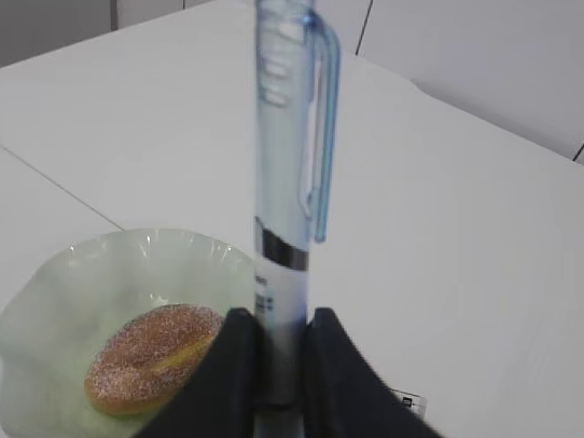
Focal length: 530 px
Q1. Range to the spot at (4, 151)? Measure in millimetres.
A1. Approximately 593 mm.

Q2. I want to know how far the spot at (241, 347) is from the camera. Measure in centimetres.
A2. Depth: 9.7 cm.

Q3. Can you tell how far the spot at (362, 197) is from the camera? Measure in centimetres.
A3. Somewhere near 65.5 cm.

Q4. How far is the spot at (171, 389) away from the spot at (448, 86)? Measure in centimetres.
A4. 72.3 cm or so.

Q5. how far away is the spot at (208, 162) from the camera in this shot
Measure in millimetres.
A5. The spot at (208, 162) sits about 649 mm away.

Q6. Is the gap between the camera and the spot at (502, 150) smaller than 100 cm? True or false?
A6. True.

